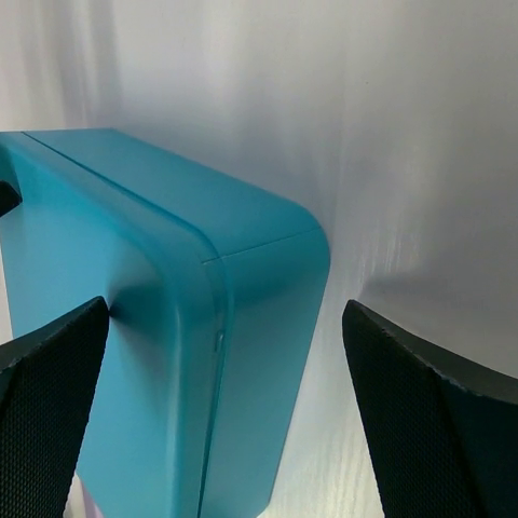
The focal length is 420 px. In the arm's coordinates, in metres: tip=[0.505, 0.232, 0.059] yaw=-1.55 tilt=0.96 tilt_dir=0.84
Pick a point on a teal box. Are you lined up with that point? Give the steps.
Teal box: pixel (253, 281)
Spot straight below the gripper: (224, 309)
Gap right in the picture ≈ 0.016 m
Gap up in the picture ≈ 0.015 m
Picture right, in the arm's axes = (cos(yaw), sin(yaw)) = (cos(-1.55), sin(-1.55)) = (0.021, -1.000)
Picture up, in the arm's axes = (-sin(yaw), cos(yaw)) = (1.000, 0.021)
Move = gap right · picture right + gap up · picture up = 0.016 · (0.021, -1.000) + 0.015 · (1.000, 0.021) = (0.015, -0.016) m
Goal = tip + move = (0.505, 0.232) + (0.015, -0.016) = (0.520, 0.216) m
Length of the move = √(0.015² + (-0.016)²) = 0.022 m
Lined up (within 0.02 m)? 0.022 ≥ 0.02, so no
